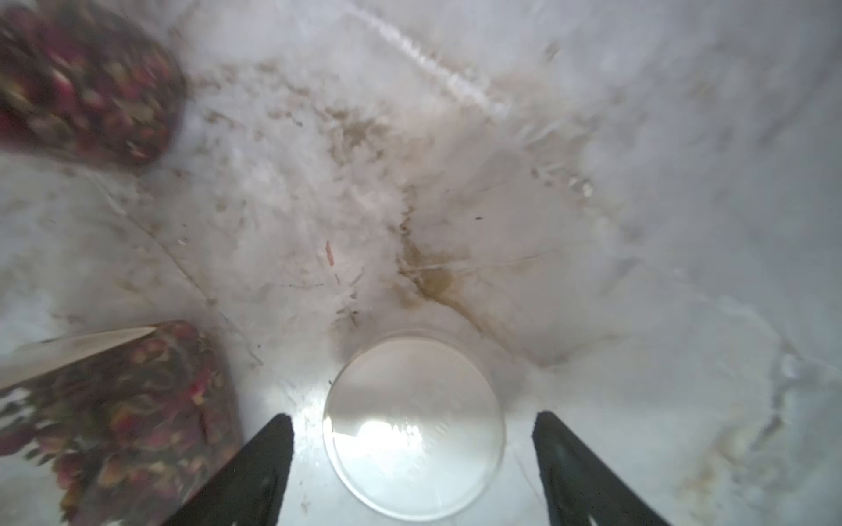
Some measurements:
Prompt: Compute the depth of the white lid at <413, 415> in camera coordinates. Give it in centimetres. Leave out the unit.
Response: 10.3

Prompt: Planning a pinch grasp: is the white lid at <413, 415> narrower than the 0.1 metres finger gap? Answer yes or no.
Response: Yes

